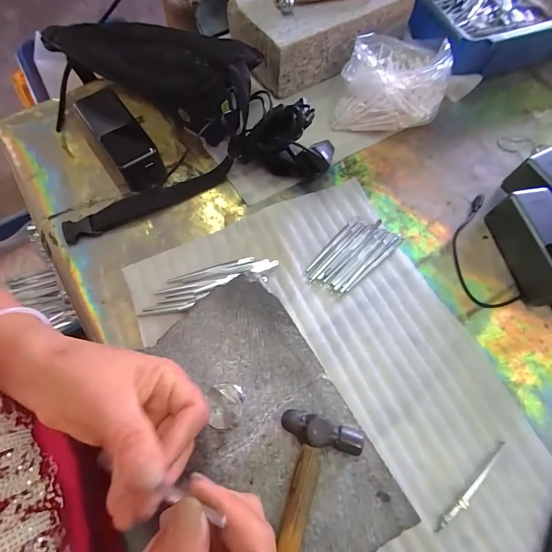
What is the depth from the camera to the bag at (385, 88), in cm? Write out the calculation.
Edges: (341, 73), (451, 73)
Real size across the line of sight ~ 15.6 cm
Size in the image = 451 - 341 = 110 px
Focal length ~ 310 px
Depth = focal length * real size / size in the image = 310 * 15.6 / 110 = 44.0 cm
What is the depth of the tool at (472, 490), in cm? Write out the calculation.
Edges: (505, 443), (436, 532)
Real size across the line of sight ~ 10.6 cm
Size in the image = sqrt((505 - 436)**2 + (532 - 443)**2) = 113 px
Depth = focal length * real size / size in the image = 310 * 10.6 / 113 = 29.1 cm
